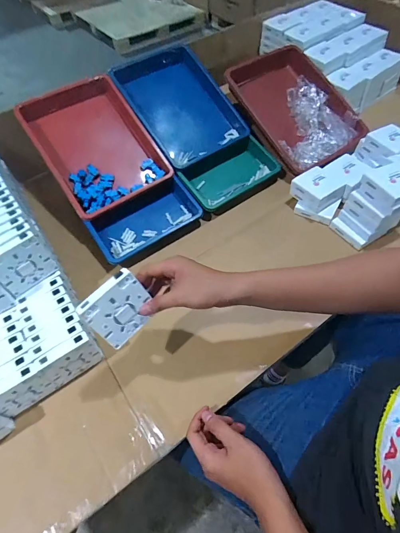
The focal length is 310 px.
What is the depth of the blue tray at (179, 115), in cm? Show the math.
Edges: (147, 55), (216, 152)
Physical span: about 30.7 cm
Span in the image = sqrt((216 - 147)^2 + (152 - 55)^2) = 119 px
Distance = focal length * physical span / span in the image = 310 * 30.7 / 119 = 80.0 cm
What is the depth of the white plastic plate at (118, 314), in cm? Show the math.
Edges: (93, 331), (141, 283)
Physical span: about 9.6 cm
Span in the image = sqrt((141 - 93)^2 + (331 - 283)^2) = 68 px
Distance = focal length * physical span / span in the image = 310 * 9.6 / 68 = 43.8 cm
